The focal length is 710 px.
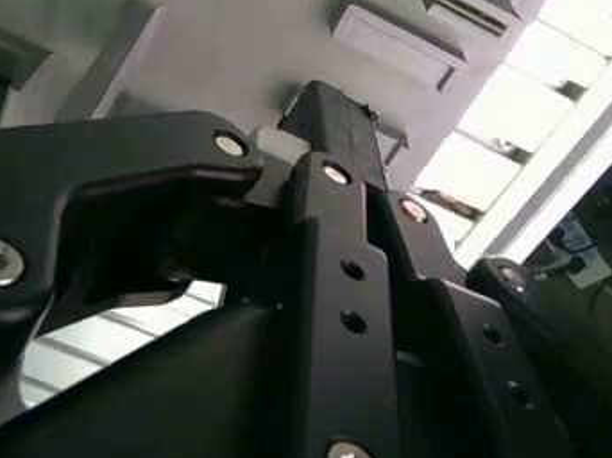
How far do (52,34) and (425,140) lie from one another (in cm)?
17.5

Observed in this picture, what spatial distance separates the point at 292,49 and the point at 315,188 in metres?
0.200

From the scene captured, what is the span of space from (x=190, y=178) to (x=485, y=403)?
5.1cm

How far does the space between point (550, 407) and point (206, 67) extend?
0.817 ft

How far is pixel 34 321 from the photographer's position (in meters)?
0.073

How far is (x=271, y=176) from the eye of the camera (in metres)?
0.124

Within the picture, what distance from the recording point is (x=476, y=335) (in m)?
0.096

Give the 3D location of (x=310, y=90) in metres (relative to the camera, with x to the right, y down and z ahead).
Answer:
(0.001, -0.033, 0.165)

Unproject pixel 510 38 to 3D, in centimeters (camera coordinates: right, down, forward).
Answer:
(8.8, -8.2, 30.0)

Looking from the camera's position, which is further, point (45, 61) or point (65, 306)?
point (45, 61)

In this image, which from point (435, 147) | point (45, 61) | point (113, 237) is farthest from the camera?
point (435, 147)

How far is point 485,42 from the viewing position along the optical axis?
0.985 feet

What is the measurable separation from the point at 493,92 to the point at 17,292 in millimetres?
285

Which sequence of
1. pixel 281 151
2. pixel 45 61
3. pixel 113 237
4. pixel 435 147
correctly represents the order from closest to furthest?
pixel 113 237
pixel 281 151
pixel 45 61
pixel 435 147

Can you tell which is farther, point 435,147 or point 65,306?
point 435,147

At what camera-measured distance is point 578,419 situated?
0.108 meters

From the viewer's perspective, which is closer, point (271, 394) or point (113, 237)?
point (271, 394)

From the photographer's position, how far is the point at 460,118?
32.4 cm

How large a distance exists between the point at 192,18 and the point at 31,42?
0.074m

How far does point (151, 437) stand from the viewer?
7.0 centimetres

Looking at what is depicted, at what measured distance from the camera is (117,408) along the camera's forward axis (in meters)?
0.071

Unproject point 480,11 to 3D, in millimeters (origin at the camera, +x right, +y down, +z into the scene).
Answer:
(68, -85, 273)

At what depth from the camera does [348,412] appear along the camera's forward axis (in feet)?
0.242
